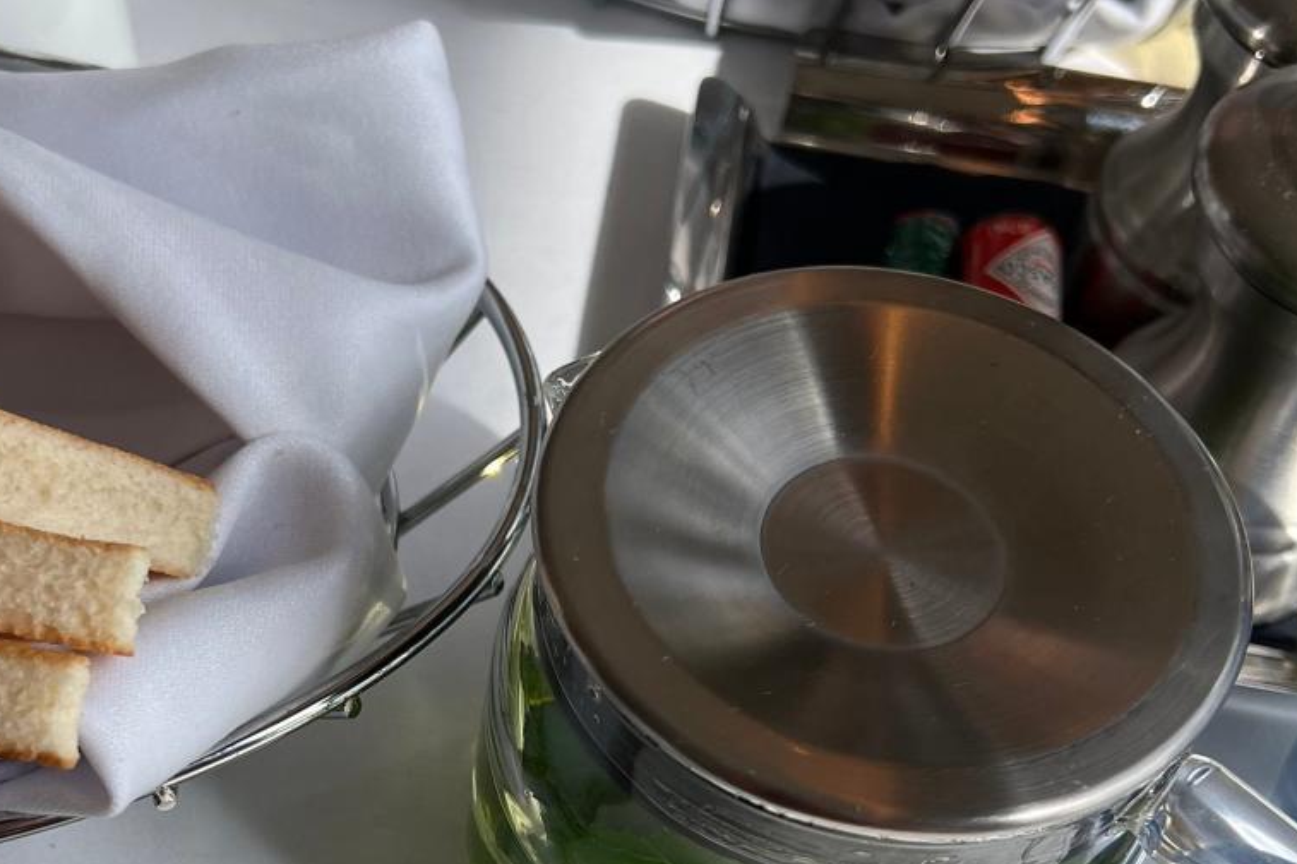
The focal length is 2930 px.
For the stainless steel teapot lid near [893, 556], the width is 3.8 inches.
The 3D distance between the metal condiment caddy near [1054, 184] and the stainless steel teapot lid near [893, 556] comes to 6.6 inches.
